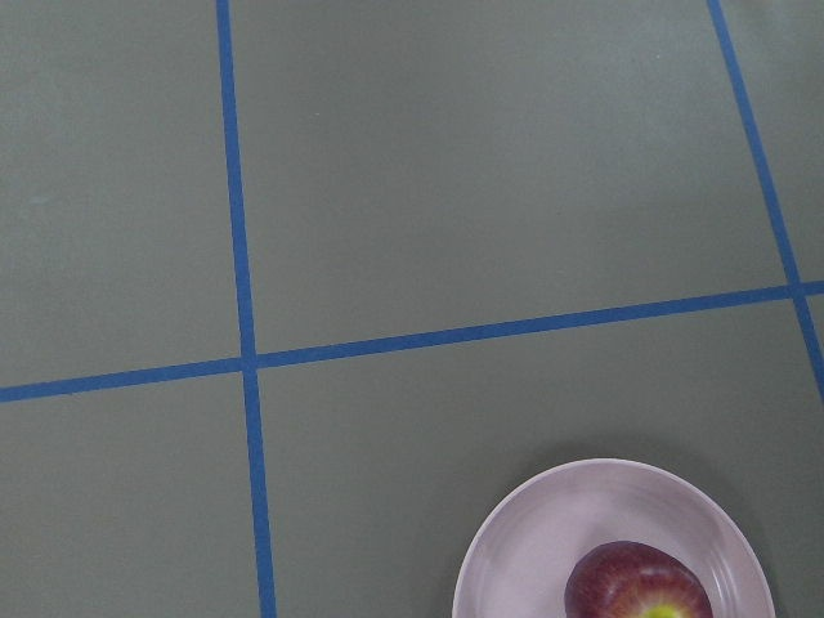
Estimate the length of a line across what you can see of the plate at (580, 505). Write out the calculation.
True size: about 17.4 cm
Opposite edges: (474, 538), (744, 538)
Size in the image = 744 - 474 = 270 px
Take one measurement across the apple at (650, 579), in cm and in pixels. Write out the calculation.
True size: about 7.2 cm
Opposite edges: (568, 579), (698, 579)
Size in the image = 698 - 568 = 130 px
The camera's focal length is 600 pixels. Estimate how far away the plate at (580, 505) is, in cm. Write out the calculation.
Distance from the camera = focal length * true size / size in the image = 600 * 17.4 / 270 = 38.7 cm
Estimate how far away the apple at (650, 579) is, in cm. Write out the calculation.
Distance from the camera = focal length * true size / size in the image = 600 * 7.2 / 130 = 33.2 cm
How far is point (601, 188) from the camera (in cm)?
45.9
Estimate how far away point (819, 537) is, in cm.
40.6
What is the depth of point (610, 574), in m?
0.339
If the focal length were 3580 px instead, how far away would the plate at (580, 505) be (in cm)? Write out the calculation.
Distance from the camera = focal length * true size / size in the image = 3580 * 17.4 / 270 = 230.7 cm
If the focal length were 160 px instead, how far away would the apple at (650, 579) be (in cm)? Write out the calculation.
Distance from the camera = focal length * true size / size in the image = 160 * 7.2 / 130 = 8.9 cm
